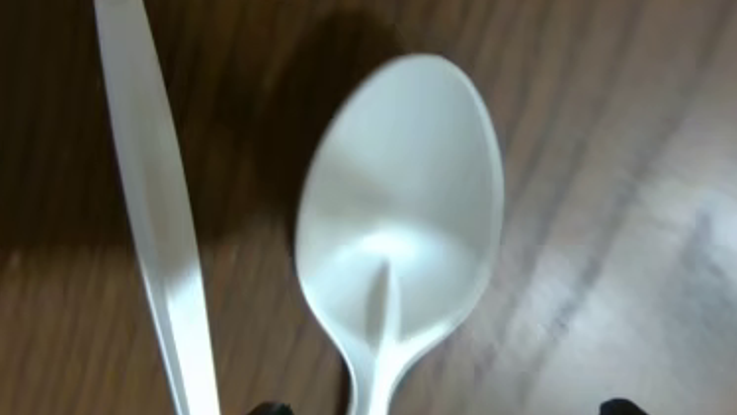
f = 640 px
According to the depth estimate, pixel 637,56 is 4.8 inches from the camera.
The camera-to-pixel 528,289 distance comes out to 5.3 inches.
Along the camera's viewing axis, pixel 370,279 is 5.2 inches out.
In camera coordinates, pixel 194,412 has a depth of 5.7 inches.
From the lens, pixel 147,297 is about 5.4 inches away.
